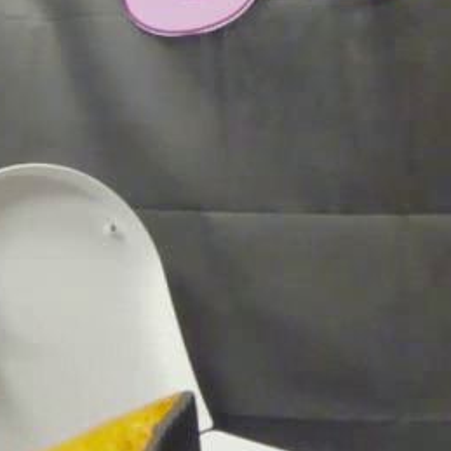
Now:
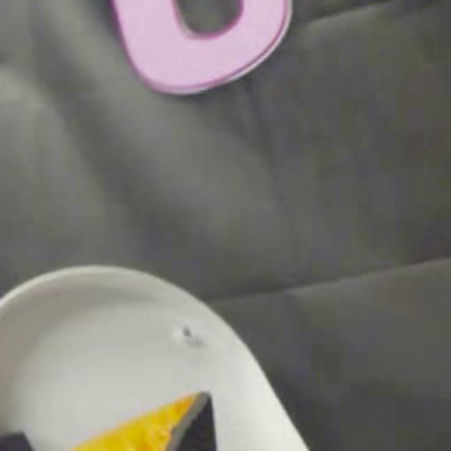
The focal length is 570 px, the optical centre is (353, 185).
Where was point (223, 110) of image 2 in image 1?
[189, 56]
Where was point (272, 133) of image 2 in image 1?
[225, 83]
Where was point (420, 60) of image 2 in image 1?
[355, 50]
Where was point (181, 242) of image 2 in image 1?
[130, 161]
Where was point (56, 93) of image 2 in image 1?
[59, 18]
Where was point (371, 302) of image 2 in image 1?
[266, 237]
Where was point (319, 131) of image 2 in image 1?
[259, 92]
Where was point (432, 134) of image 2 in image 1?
[348, 112]
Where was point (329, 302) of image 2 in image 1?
[233, 230]
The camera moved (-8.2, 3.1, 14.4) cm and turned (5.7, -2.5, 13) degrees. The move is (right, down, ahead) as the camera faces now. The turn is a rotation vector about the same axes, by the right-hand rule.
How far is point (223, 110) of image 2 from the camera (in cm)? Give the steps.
In image 1: (189, 56)
Lens distortion: too large to triangulate
Estimated depth ≈ 70.2 cm
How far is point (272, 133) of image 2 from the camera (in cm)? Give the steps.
In image 1: (225, 83)
Lens distortion: too large to triangulate
Estimated depth ≈ 69.2 cm
